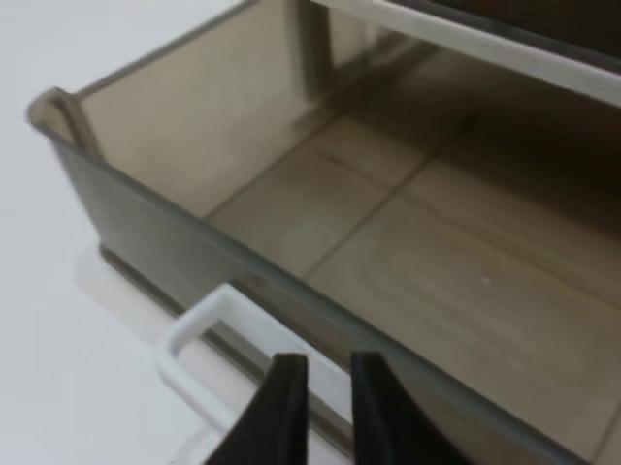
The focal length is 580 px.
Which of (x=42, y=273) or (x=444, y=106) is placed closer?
(x=42, y=273)

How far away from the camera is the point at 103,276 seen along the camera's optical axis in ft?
0.911

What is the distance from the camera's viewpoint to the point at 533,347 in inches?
9.61

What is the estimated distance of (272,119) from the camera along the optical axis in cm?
32.6

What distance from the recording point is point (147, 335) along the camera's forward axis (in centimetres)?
25.5

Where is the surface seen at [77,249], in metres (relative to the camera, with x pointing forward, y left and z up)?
(0.290, 0.114, -0.006)

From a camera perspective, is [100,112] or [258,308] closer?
[258,308]

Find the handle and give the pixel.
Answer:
[209, 334]

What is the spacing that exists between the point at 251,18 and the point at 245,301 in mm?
156

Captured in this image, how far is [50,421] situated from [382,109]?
244 mm

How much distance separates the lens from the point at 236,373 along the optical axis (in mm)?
239

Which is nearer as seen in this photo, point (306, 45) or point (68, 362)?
point (68, 362)

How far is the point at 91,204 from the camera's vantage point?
0.243m

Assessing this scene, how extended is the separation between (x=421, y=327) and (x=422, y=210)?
0.072m

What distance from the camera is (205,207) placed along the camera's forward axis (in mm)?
302

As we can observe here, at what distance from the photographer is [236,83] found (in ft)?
0.963

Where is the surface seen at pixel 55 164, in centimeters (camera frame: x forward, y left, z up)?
(33.4, 14.3, 4.1)

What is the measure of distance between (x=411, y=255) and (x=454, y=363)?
0.060m
